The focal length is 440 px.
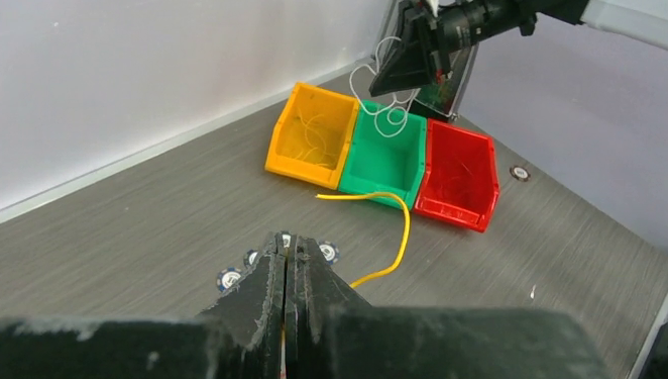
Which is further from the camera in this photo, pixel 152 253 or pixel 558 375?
pixel 152 253

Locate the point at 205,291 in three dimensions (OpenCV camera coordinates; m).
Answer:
(-0.168, 0.133, 0.557)

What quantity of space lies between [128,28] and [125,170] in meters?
0.217

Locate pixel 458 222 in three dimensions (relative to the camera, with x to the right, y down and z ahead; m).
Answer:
(0.194, 0.052, 0.701)

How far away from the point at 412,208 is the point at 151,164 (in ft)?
1.382

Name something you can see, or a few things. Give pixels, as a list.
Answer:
- yellow cable (405, 239)

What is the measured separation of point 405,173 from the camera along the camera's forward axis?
2.561ft

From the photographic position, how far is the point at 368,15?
0.959m

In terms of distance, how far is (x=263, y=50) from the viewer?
30.70 inches

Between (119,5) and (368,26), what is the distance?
0.592 meters

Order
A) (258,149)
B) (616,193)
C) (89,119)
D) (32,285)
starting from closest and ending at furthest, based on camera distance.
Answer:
(32,285), (89,119), (258,149), (616,193)

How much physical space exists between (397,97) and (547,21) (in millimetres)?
296

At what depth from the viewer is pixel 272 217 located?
66.2 centimetres

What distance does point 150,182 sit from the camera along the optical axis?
0.654 metres

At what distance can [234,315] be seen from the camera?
77mm

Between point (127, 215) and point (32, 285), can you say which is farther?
point (127, 215)

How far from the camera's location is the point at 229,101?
0.794 metres

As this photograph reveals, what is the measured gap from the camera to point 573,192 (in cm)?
86.6
